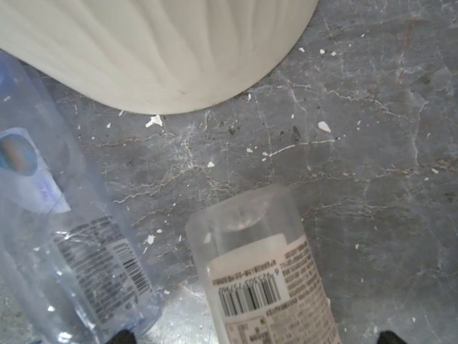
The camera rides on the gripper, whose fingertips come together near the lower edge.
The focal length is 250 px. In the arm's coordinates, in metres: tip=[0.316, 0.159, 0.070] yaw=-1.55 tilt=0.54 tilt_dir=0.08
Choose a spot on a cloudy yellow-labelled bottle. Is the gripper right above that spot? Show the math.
Cloudy yellow-labelled bottle: pixel (275, 296)
Going straight down, the gripper lands at: (255, 334)
Error right in the image ≈ 0.008 m
Error up in the image ≈ 0.015 m
Image right, in the arm's axes = (cos(yaw), sin(yaw)) = (cos(-1.55), sin(-1.55)) = (0.021, -1.000)
Image up, in the arm's axes = (-sin(yaw), cos(yaw)) = (1.000, 0.021)
Move = error right × image right + error up × image up = 0.008 × (0.021, -1.000) + 0.015 × (1.000, 0.021) = (0.015, -0.008) m
Target = tip + move = (0.316, 0.159) + (0.015, -0.008) = (0.331, 0.151) m
Distance to move = √(0.015² + (-0.008)²) = 0.017 m
Lined up (within 0.02 m)? 0.017 < 0.02, so yes
